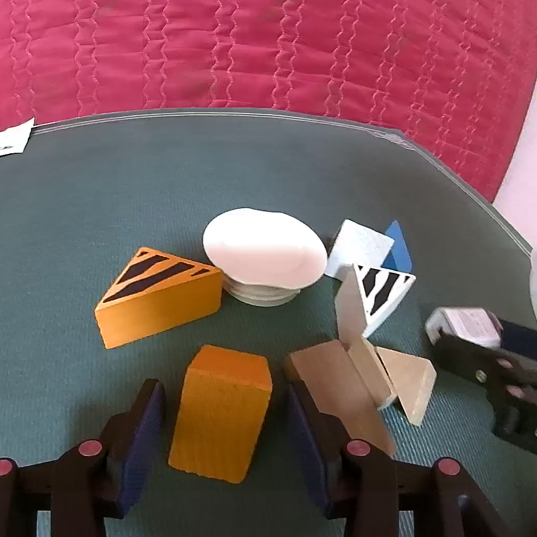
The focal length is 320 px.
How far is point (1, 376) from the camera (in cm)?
12.0
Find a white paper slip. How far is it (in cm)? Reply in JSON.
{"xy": [9, 141], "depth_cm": 29.4}
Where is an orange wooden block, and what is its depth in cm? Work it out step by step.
Pixel: (160, 292)
Endpoints: (95, 308), (216, 267)
Size in the image = √((216 - 95)² + (308 - 267)²) = 128 px
True size ≈ 5.4 cm
Depth = focal length · true size / size in the image = 320 · 5.4 / 128 = 13.5 cm
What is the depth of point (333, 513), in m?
0.062
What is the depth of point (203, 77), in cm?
38.2
